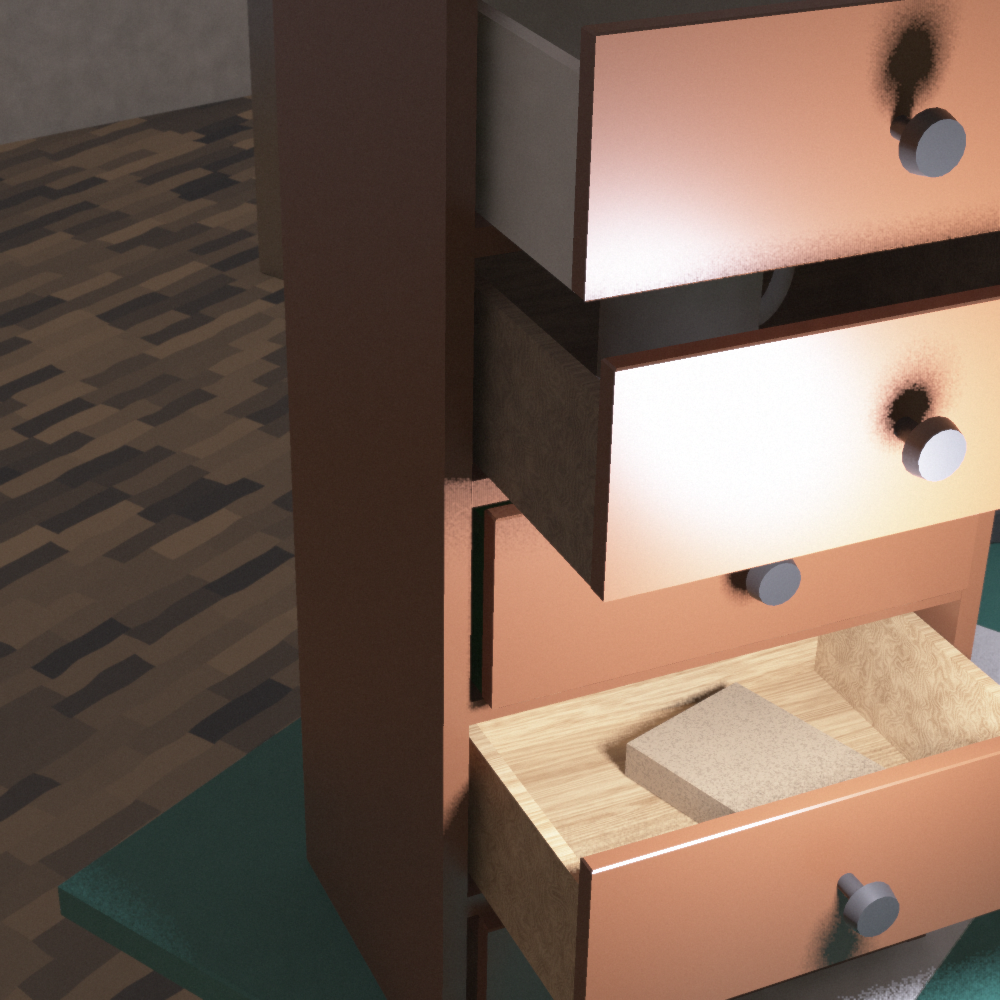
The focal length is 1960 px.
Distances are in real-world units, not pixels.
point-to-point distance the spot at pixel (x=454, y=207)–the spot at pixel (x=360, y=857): 45.9 cm.
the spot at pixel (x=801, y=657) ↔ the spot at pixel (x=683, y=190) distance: 49.4 cm.
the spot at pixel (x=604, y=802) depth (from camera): 108.5 cm.
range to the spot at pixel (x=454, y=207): 82.7 cm.
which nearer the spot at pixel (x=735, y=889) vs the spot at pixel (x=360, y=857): The spot at pixel (x=735, y=889).
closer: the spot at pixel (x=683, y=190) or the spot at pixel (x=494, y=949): The spot at pixel (x=683, y=190).
